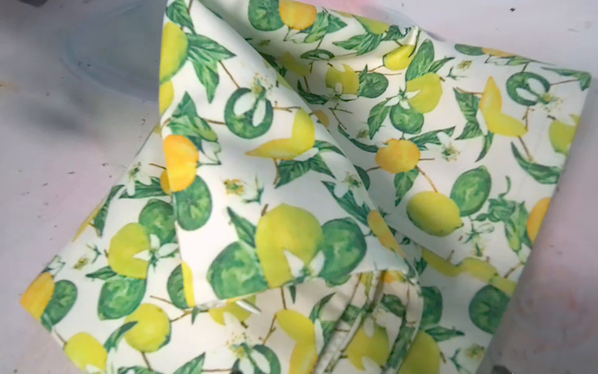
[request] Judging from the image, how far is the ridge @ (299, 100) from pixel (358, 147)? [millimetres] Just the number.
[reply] 57
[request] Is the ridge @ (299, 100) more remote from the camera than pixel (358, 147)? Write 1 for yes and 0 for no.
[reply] 0
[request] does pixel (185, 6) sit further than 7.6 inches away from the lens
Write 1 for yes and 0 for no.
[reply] 0
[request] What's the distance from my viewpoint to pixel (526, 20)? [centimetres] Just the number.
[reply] 19.9
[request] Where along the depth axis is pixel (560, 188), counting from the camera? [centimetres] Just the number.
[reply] 15.8
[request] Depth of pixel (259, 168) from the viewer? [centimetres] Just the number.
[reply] 13.1
